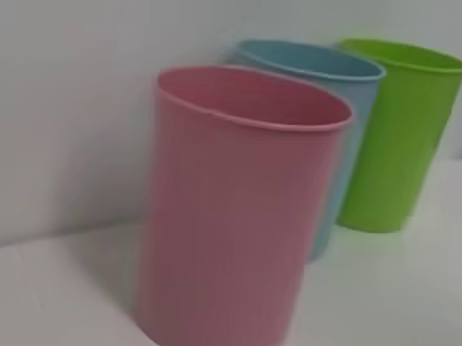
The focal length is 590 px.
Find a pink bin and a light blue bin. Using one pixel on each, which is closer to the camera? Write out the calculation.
Pink bin: pixel (240, 184), depth ≈ 43.0 cm
Light blue bin: pixel (357, 81), depth ≈ 58.4 cm
Comparison: 43.0 < 58.4
Answer: pink bin
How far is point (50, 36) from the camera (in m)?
0.569
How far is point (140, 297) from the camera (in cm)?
54.3
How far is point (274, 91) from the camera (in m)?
0.548
